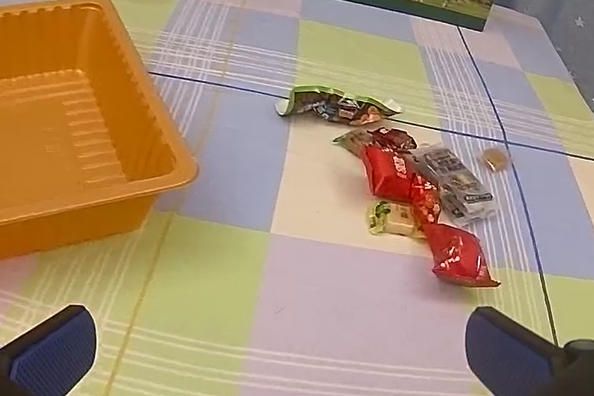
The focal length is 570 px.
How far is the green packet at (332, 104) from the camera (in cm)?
52.9
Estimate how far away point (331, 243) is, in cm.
41.1
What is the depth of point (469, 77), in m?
0.637
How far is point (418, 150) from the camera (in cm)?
48.4
